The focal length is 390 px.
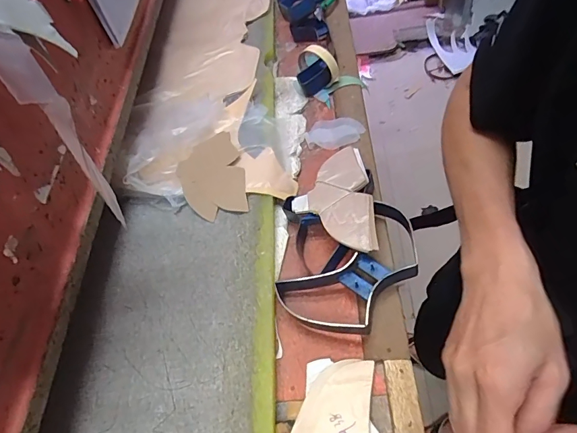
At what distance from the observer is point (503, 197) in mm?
351

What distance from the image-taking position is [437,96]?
6.706 feet

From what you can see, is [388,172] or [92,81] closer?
[92,81]

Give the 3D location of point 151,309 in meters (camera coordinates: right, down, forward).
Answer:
(-0.186, 0.127, 0.535)

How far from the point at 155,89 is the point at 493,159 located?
656 millimetres

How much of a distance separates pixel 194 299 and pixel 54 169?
9.37 inches

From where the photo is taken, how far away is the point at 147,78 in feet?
2.695

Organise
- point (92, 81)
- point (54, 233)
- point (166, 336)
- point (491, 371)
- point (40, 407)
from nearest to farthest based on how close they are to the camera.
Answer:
point (491, 371)
point (40, 407)
point (54, 233)
point (166, 336)
point (92, 81)

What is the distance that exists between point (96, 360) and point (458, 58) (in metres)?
2.387

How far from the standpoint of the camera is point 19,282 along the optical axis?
409 millimetres

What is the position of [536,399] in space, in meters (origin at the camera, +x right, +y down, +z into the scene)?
(0.169, 0.124, 0.268)

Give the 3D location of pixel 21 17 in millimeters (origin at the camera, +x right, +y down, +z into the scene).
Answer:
(-206, -154, 304)

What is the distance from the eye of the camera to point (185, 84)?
2.625 feet

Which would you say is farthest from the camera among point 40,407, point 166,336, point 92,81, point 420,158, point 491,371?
point 420,158

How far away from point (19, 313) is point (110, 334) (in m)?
0.141

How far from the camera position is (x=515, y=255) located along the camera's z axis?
31.2cm

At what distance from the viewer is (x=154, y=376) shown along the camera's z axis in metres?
0.485

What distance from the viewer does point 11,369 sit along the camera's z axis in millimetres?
381

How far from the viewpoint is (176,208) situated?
62.0 cm

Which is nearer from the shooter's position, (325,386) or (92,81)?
(325,386)

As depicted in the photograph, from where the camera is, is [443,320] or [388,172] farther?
[388,172]

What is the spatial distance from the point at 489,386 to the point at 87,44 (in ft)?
2.133

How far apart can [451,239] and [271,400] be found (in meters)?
0.532
